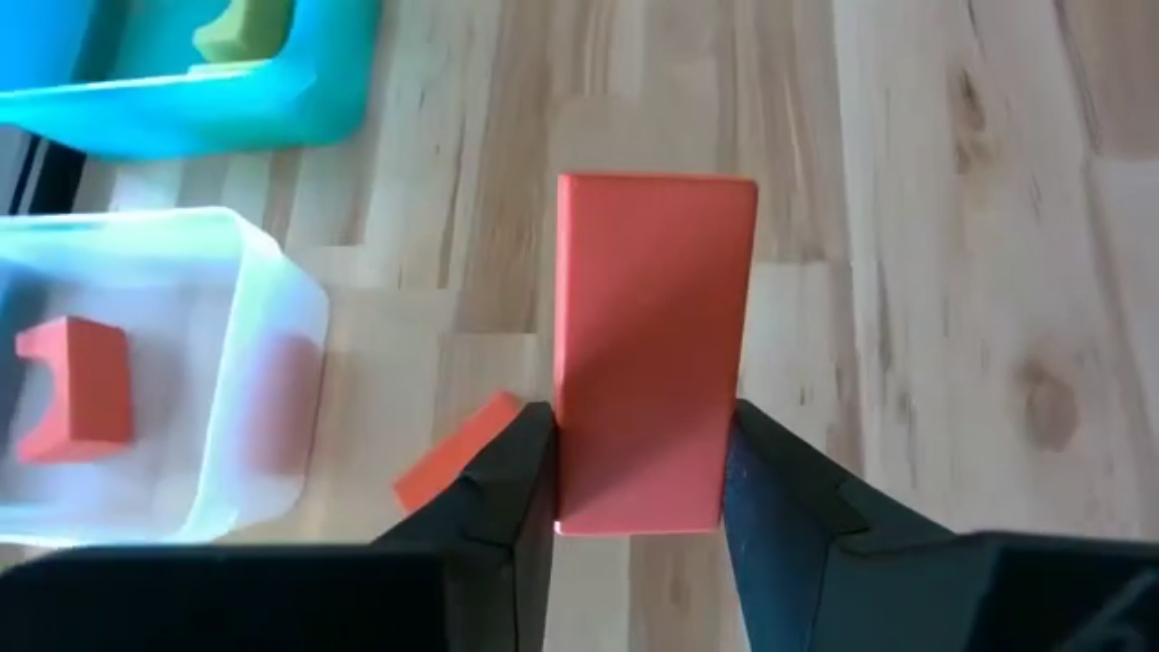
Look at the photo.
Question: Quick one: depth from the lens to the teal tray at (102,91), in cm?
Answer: 25.8 centimetres.

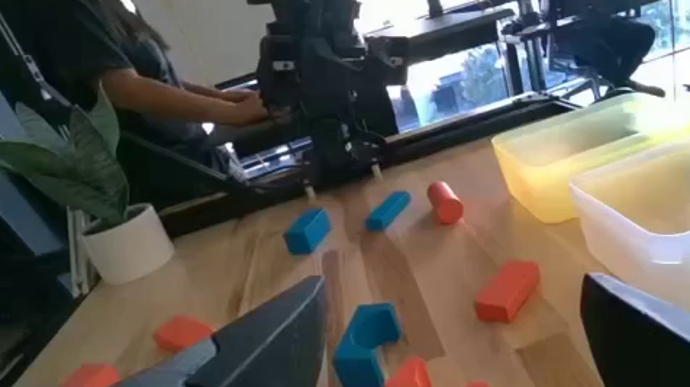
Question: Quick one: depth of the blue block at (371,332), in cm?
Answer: 36.3 centimetres.

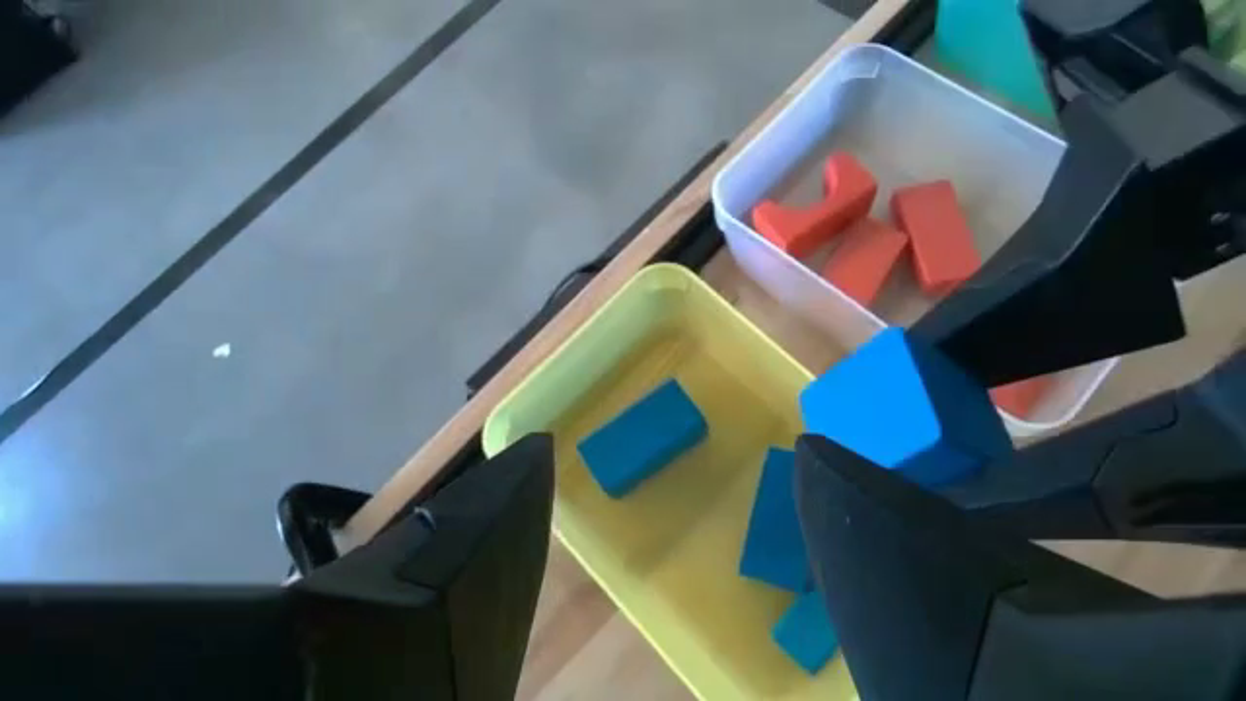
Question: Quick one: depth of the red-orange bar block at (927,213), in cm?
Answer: 33.6 centimetres.

